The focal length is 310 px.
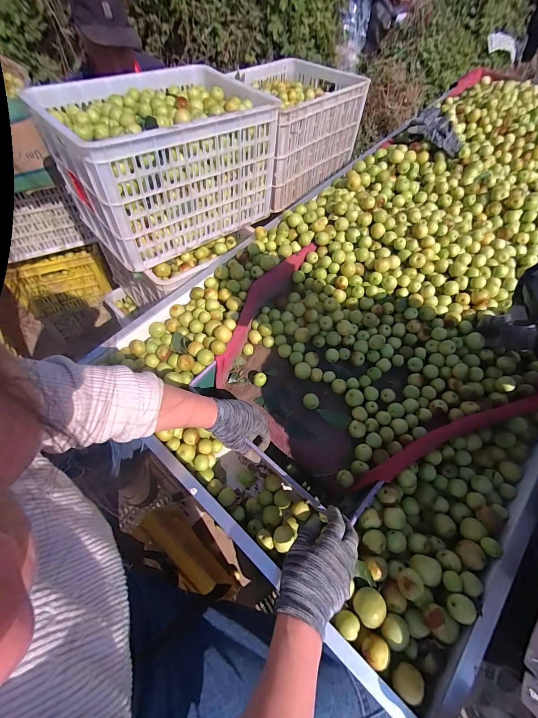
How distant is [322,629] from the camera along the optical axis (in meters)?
0.336

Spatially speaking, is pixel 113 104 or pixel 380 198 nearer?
pixel 113 104

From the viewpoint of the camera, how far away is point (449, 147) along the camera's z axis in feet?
3.199

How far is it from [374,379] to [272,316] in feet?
0.949

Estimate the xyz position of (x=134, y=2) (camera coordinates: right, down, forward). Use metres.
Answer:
(-0.820, -2.173, 1.865)

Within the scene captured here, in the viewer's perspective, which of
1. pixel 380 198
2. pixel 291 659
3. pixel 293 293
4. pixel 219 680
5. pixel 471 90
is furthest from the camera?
pixel 471 90

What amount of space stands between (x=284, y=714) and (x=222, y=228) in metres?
0.904

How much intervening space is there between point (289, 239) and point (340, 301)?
220mm

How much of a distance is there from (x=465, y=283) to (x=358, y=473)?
1.770 ft

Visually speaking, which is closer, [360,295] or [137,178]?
[137,178]

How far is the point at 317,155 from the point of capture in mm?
1040

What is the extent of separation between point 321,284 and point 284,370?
0.838 feet

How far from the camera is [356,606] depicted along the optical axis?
1.397 ft

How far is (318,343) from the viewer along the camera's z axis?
74.0 cm

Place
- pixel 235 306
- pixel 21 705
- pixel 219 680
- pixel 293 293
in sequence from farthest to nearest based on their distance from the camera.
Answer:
1. pixel 293 293
2. pixel 235 306
3. pixel 219 680
4. pixel 21 705

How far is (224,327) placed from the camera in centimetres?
67.0

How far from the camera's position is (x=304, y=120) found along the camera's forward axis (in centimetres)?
88.2

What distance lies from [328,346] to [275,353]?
0.128 meters

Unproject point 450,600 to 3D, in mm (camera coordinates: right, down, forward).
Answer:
(252, 334, 424)

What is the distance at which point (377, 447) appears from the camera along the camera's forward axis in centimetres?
60.7

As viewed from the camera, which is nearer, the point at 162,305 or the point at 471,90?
the point at 162,305

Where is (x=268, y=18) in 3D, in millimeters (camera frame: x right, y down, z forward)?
(-1, -2011, 1809)

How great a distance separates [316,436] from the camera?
0.645 metres
